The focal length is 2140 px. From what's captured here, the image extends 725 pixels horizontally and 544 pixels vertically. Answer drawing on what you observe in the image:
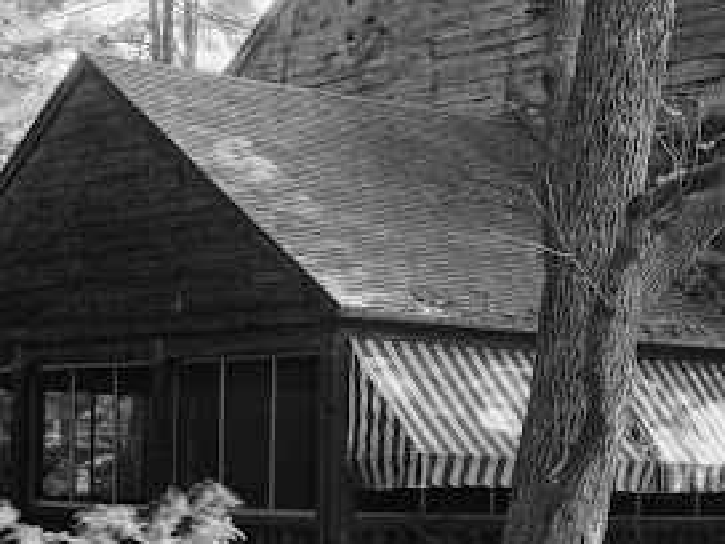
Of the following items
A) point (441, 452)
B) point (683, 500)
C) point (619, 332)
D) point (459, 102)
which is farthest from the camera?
point (459, 102)

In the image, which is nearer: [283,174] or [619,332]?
[619,332]

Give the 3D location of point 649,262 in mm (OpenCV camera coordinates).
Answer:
(1322, -43, 9835)

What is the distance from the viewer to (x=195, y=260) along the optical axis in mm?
18150

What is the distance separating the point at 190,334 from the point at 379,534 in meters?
2.47

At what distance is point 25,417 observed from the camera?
20237mm

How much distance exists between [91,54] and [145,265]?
227 centimetres

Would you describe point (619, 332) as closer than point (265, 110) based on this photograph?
Yes

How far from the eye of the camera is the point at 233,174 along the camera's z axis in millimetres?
18168

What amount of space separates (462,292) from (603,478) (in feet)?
25.7

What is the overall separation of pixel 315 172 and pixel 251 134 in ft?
2.51

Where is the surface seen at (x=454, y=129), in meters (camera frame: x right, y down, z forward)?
(0.92, -1.43, 21.45)

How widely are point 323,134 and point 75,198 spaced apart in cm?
235

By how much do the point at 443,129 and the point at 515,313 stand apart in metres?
4.35

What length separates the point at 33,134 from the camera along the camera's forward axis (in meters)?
20.5

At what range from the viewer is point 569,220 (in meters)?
9.95

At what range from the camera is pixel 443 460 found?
16059 mm

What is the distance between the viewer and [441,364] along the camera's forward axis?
16.9m

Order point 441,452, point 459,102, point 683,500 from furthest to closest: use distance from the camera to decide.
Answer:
point 459,102 → point 683,500 → point 441,452

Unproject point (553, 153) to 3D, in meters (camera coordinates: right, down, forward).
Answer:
(0.92, -0.57, 10.32)

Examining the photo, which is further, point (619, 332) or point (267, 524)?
point (267, 524)

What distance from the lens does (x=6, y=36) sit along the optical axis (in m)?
33.9

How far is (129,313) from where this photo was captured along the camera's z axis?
61.9 ft
